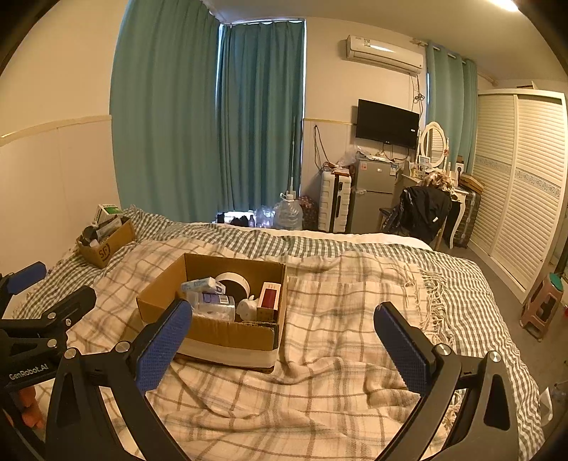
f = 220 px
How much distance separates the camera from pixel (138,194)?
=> ~41.6 in.
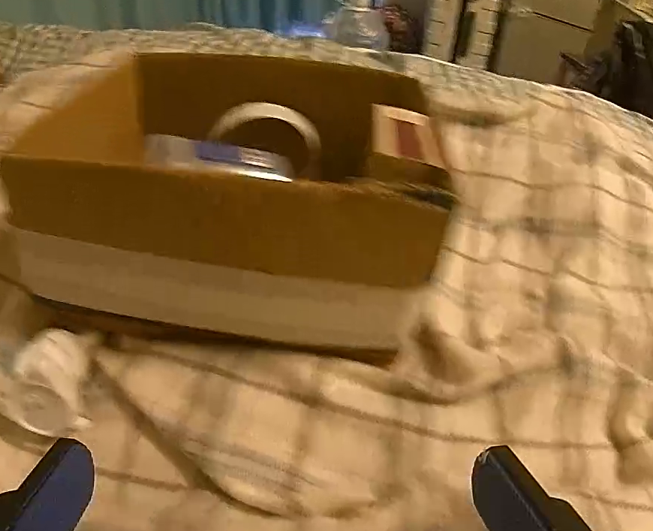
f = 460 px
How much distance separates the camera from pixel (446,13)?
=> ~66.4 in.
